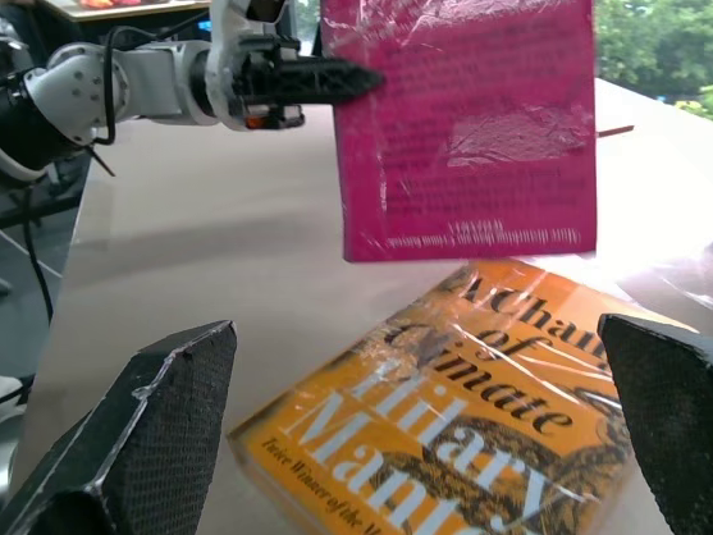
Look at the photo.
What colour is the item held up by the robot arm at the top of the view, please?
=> Magenta pink
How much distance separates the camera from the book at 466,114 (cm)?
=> 25.5 centimeters.
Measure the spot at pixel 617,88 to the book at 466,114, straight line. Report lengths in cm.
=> 51.9 centimeters.
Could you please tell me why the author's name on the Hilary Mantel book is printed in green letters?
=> The author's name is actually printed in white letters, not green.
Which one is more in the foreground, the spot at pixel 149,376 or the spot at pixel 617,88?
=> The spot at pixel 149,376.
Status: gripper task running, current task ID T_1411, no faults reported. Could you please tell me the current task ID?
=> T_1411
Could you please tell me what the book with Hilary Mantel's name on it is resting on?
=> A pale tabletop
